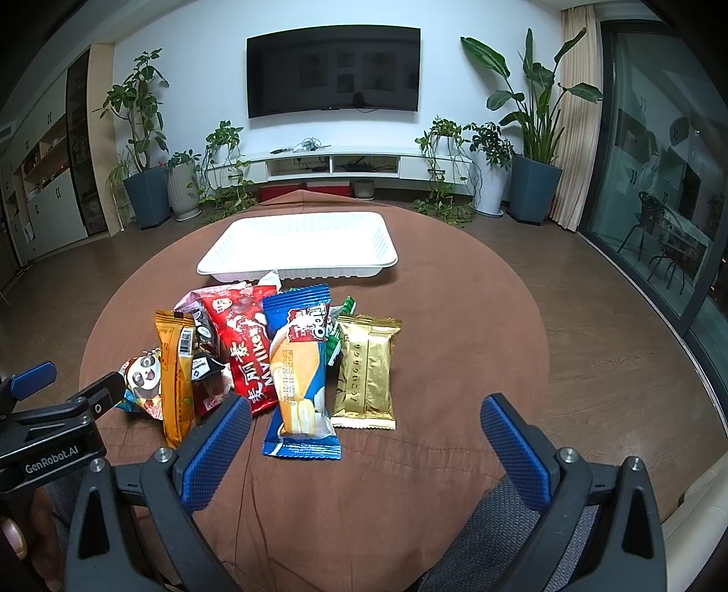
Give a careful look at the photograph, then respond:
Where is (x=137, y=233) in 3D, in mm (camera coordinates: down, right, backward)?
(-786, -2154, -1901)

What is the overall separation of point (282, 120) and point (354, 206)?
1.898 meters

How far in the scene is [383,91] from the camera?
1.667m

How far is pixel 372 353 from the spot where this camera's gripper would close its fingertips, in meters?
0.085

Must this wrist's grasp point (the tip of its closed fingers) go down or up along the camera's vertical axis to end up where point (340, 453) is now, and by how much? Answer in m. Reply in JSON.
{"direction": "down", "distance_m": 0.068}

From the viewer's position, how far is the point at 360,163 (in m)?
2.012

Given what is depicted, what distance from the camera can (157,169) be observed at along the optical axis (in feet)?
5.314

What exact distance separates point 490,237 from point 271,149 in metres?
1.862

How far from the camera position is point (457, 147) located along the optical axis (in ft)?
5.901

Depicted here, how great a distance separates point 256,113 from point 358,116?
840mm

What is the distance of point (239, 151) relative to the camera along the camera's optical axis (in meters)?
1.848

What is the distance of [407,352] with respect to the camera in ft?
0.901

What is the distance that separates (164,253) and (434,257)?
1.733 ft

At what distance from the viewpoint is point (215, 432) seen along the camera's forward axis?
0.242 feet

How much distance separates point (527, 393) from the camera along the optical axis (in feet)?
0.760

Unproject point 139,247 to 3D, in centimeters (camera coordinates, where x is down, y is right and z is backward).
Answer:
(-55.2, -181.8, -165.9)

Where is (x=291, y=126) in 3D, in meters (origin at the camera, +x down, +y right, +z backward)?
(-1.540, -0.597, -1.834)

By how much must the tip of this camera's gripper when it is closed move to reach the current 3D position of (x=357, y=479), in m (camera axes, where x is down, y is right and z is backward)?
(0.082, -0.007, -0.049)

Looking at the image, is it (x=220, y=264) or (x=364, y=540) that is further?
(x=220, y=264)

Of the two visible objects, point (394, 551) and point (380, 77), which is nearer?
point (394, 551)

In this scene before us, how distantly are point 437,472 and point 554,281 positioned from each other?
163.4 centimetres

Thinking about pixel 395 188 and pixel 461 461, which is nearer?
pixel 461 461

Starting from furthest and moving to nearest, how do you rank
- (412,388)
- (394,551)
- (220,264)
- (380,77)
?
(380,77) > (220,264) > (412,388) > (394,551)

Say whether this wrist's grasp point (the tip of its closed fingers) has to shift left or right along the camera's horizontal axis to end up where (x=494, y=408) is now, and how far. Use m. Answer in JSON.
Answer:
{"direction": "right", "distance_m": 0.046}

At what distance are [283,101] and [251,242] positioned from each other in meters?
2.009

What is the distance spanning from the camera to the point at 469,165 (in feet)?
6.081

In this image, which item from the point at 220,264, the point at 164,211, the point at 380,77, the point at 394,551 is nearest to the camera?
the point at 394,551
